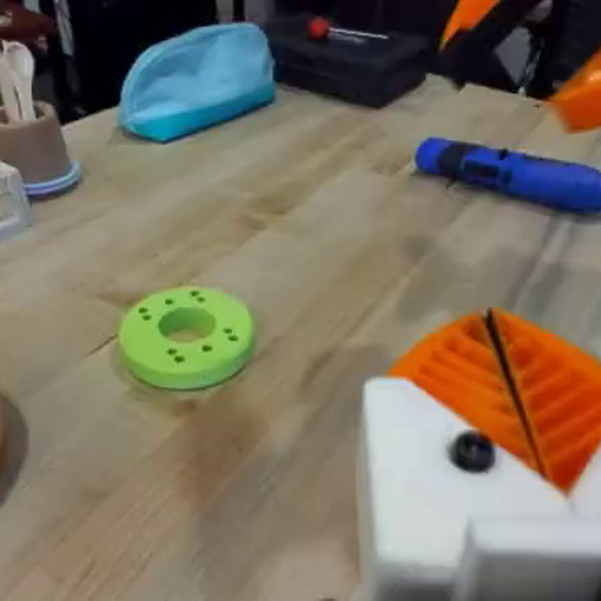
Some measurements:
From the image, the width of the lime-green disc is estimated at 8.6 centimeters.
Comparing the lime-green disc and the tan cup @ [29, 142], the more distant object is the tan cup.
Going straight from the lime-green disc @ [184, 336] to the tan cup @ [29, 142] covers 25.6 centimeters.
